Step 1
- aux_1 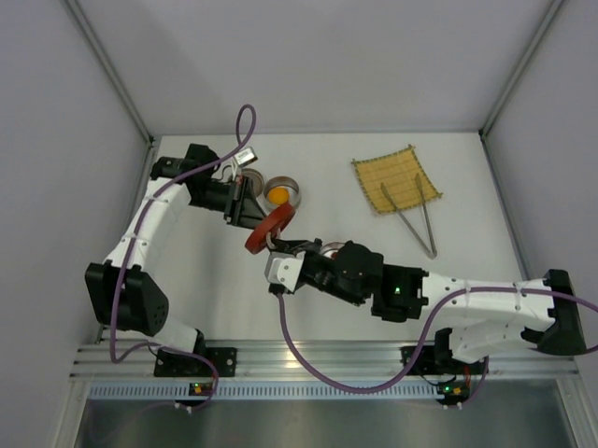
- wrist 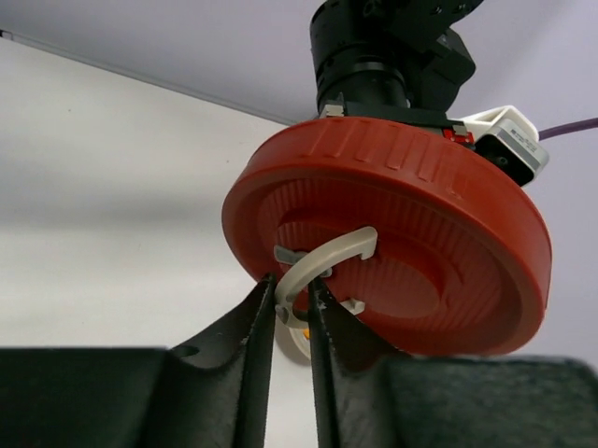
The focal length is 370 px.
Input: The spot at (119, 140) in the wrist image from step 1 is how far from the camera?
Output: 0.506 metres
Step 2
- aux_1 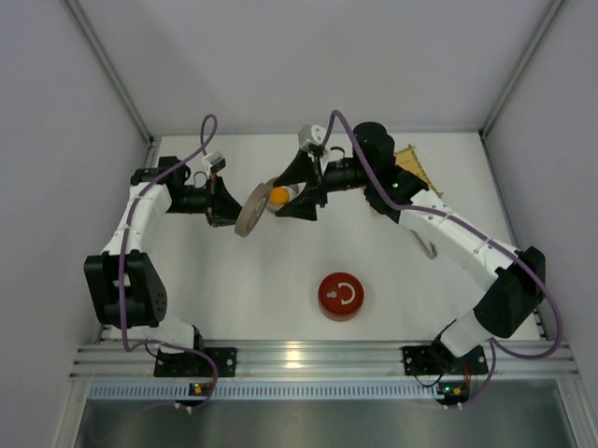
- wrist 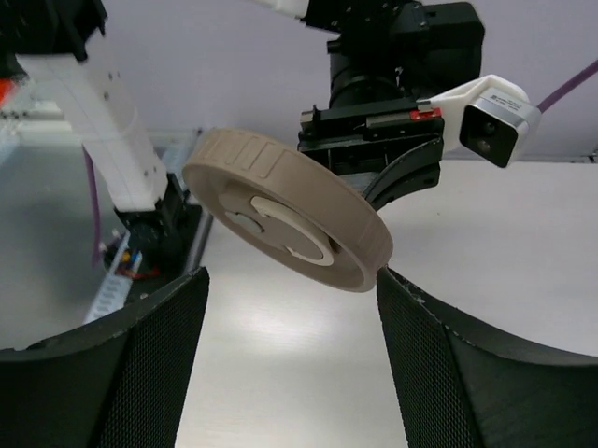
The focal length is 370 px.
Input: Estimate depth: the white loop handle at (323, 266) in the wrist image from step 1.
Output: 0.122 metres
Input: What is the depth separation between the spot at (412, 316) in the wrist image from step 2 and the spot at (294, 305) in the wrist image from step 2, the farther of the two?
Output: 0.406 metres
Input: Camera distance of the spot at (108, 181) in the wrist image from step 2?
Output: 0.422 metres
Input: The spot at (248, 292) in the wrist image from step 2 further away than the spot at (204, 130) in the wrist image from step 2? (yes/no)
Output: no
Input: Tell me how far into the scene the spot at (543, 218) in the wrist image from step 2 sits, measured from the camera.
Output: 0.577 metres
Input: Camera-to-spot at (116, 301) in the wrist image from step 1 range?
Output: 0.409 metres
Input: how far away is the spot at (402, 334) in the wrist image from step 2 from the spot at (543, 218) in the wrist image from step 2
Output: 0.583 metres
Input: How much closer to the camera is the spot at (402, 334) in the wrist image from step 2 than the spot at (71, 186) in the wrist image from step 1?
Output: 0.315 metres
